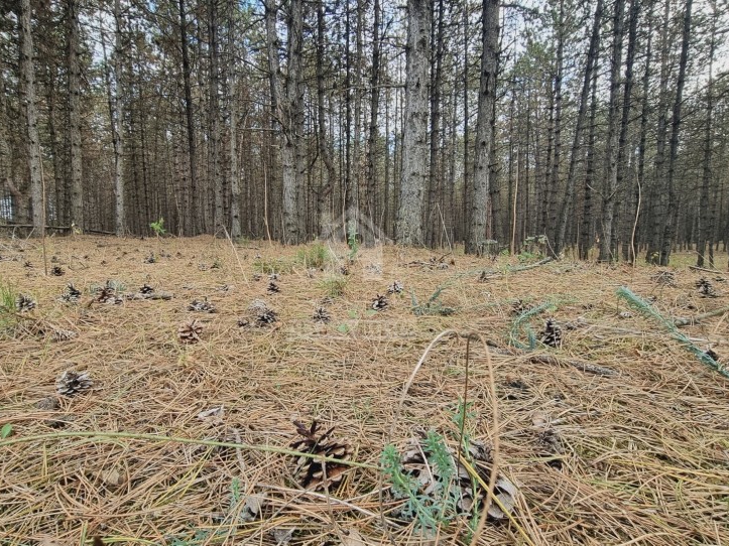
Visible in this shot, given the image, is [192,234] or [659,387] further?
[192,234]

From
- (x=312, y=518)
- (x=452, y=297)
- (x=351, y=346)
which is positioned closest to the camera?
(x=312, y=518)

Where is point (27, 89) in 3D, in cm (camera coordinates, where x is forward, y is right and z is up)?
(738, -746, 407)

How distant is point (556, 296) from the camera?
264cm

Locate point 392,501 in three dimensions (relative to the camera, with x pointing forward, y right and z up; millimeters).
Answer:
(854, 68, -563)

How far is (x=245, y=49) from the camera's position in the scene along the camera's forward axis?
12703 millimetres

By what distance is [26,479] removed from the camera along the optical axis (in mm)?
919

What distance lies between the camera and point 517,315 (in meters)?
2.20

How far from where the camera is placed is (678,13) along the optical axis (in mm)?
11249

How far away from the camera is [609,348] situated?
1.79 m

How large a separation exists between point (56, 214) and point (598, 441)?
2113cm

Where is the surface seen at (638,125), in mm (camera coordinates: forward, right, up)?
(17024, 13104, 7077)

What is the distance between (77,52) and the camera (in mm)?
8732

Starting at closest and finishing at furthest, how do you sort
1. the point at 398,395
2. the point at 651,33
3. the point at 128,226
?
the point at 398,395 → the point at 651,33 → the point at 128,226

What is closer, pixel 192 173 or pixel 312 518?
pixel 312 518

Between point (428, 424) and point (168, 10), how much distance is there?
48.9ft

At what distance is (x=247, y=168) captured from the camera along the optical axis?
21285mm

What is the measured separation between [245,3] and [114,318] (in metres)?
12.1

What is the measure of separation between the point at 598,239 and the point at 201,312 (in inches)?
533

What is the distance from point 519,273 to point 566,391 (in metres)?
2.71

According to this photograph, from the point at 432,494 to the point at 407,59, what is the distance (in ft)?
22.6

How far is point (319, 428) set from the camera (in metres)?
1.04

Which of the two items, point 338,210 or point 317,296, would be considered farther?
point 338,210
